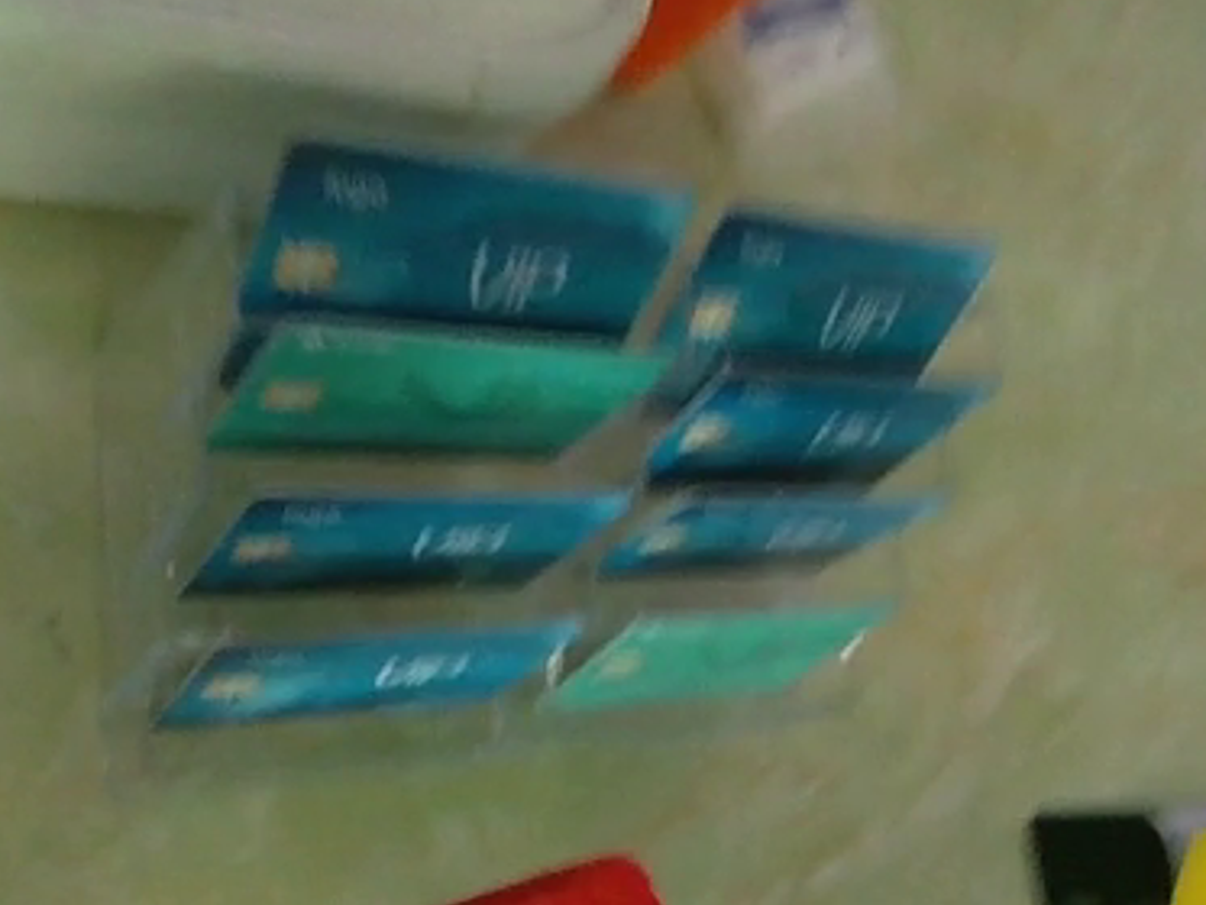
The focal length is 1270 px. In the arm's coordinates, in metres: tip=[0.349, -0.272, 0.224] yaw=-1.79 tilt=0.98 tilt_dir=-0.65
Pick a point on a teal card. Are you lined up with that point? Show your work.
Teal card: at (324, 389)
Spot straight below the gripper: (7, 840)
Error right in the picture ≈ 0.032 m
Error up in the picture ≈ 0.082 m
Picture right, in the arm's axes = (cos(yaw), sin(yaw)) = (cos(-1.79), sin(-1.79)) = (-0.217, -0.976)
Picture up, in the arm's axes = (-sin(yaw), cos(yaw)) = (0.976, -0.217)
Move = error right * picture right + error up * picture up = 0.032 * (-0.217, -0.976) + 0.082 * (0.976, -0.217) = (0.073, -0.049) m
New position = tip + move = (0.349, -0.272) + (0.073, -0.049) = (0.422, -0.321) m
Length of the move = sqrt(0.073^2 + (-0.049)^2) = 0.088 m
Lined up (within 0.02 m)? 0.088 >= 0.02, so no
